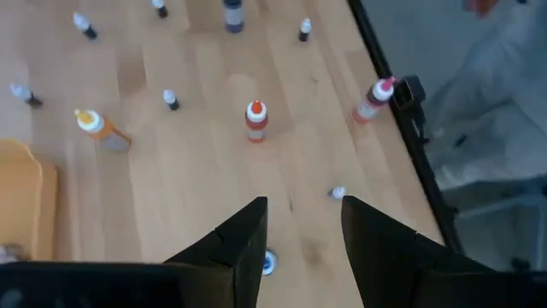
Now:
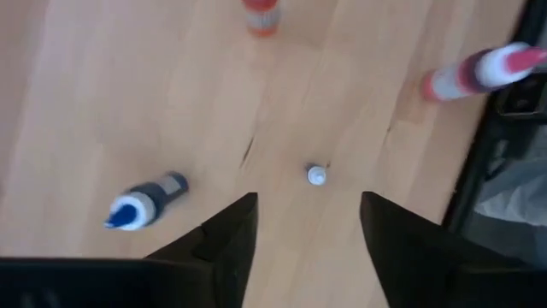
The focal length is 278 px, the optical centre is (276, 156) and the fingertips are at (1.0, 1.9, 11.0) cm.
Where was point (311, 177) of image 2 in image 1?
[337, 192]
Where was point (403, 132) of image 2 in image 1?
[364, 145]
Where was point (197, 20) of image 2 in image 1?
[221, 151]
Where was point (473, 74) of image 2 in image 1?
[375, 98]
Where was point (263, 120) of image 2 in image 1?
[289, 183]
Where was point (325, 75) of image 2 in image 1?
[305, 141]
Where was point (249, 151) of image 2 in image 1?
[292, 202]
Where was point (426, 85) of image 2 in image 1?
[357, 116]
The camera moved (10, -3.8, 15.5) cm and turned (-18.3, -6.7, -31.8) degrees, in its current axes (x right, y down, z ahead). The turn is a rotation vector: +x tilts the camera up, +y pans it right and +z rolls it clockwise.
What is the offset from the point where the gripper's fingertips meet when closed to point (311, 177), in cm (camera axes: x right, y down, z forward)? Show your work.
Same point in image 1: (337, 192)
Lens distortion: small
Without the rotation = (337, 192) rotated by (18.3, 6.7, 31.8) degrees = (365, 143)
Parallax in x = 365 − 311 = 54 px
Pixels from centre = 365 − 276 = 89 px
Depth = (focal length × move right − pixels from centre × move ahead) / parallax = (278 × 10 − 89 × 15.5) / 54 = (2780 − 1379.5) / 54 = 1400.5 / 54 = 25.9 cm
Right of the camera = (x − centre x) × depth / focal length = (311 − 276) × 25.9 / 278 = 3.3 cm
Down from the camera = (y − centre y) × depth / focal length = (177 − 156) × 25.9 / 278 = 2.0 cm
Offset = (right, down, depth) − fingertips = (3.3, 2.0, 25.9) − (1.0, 1.9, 11.0) = (2.3, 0.1, 14.9) cm
Between the fingers? no
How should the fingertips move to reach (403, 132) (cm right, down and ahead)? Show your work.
Same point in image 1: (364, 145)
Lens distortion: small
Without the rotation = (364, 145) rotated by (18.3, 6.7, 31.8) degrees = (421, 117)
Parallax in x = 421 − 403 = 18 px
Pixels from centre = 421 − 276 = 145 px
Depth = (focal length × move right − pixels from centre × move ahead) / parallax = (278 × 10 − 145 × 15.5) / 18 = (2780 − 2247.5) / 18 = 532.5 / 18 = 29.6 cm
Right of the camera ≈ 13.7 cm
Down from the camera ≈ -2.6 cm
Offset = (right, down, depth) − fingertips = (13.7, -2.6, 29.6) − (1.0, 1.9, 11.0) = (12.7, -4.5, 18.6) cm
Between the fingers? no
